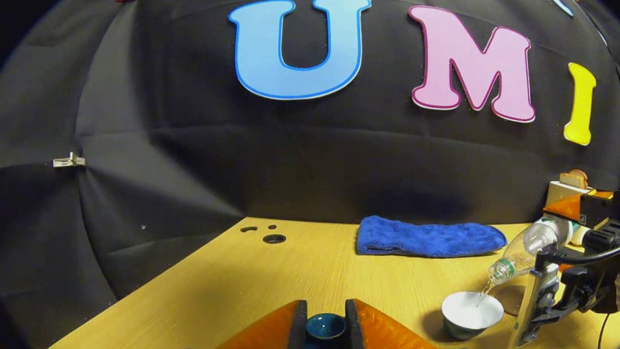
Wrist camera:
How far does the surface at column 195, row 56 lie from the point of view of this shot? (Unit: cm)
51.2 cm
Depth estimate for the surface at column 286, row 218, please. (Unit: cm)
66.6 cm
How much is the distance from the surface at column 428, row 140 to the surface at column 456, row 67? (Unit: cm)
21.5 cm
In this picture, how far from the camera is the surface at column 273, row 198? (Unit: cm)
63.7 cm
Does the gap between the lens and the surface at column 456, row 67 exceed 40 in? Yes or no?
no
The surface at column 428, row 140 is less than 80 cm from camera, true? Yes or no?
yes
